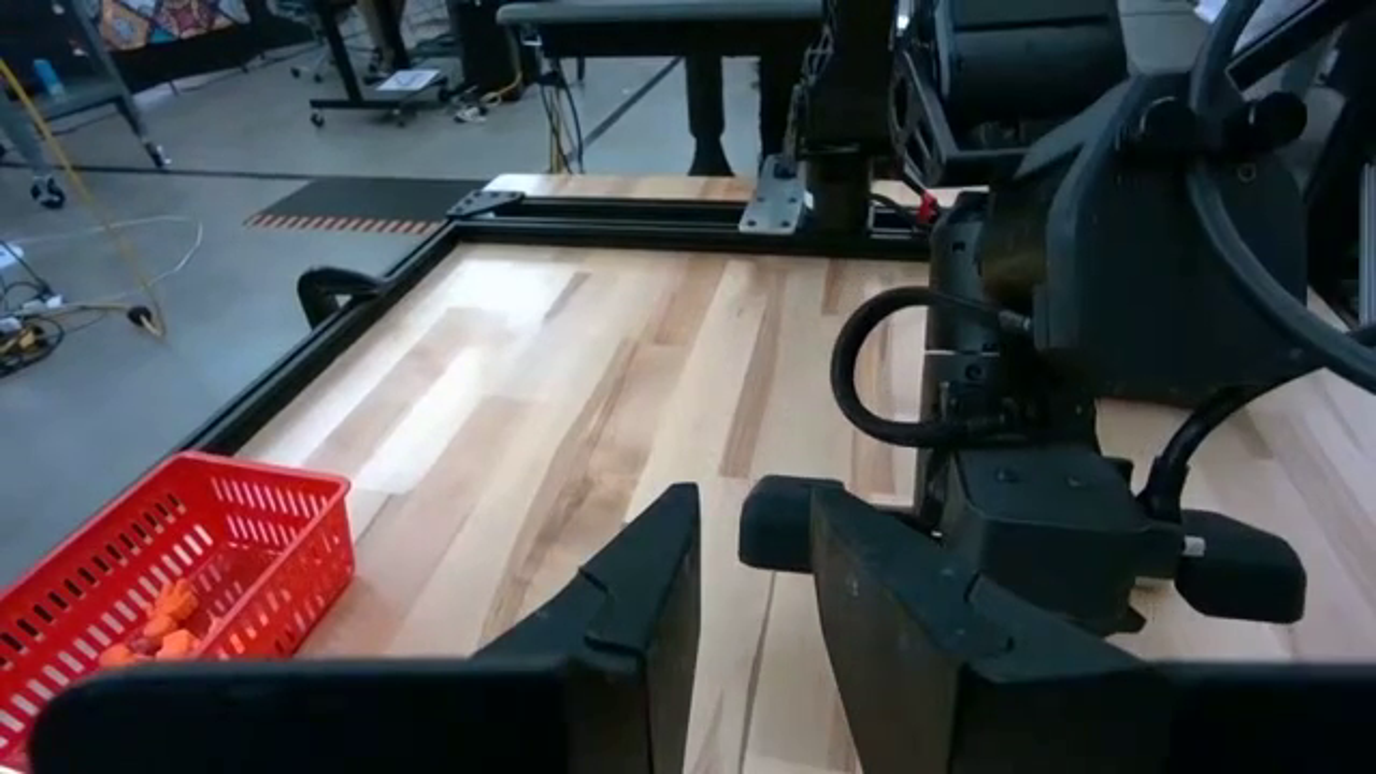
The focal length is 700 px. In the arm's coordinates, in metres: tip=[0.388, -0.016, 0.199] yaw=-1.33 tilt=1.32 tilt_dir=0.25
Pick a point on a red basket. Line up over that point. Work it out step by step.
Red basket: pixel (231, 525)
Spot straight below the gripper: below the image
Offset right in the image ≈ -0.270 m
Offset up in the image ≈ 0.187 m
Image right, in the arm's axes = (cos(yaw), sin(yaw)) = (cos(-1.33), sin(-1.33)) = (0.238, -0.971)
Image up, in the arm's axes = (-sin(yaw), cos(yaw)) = (0.971, 0.238)
Move = offset right * image right + offset up * image up = -0.270 * (0.238, -0.971) + 0.187 * (0.971, 0.238) = (0.117, 0.307) m
Goal = tip + move = (0.388, -0.016) + (0.117, 0.307) = (0.505, 0.291) m
Length of the move = sqrt(0.117^2 + 0.307^2) = 0.329 m
Lined up before the move (within 0.02 m)? 0.329 >= 0.02, so no
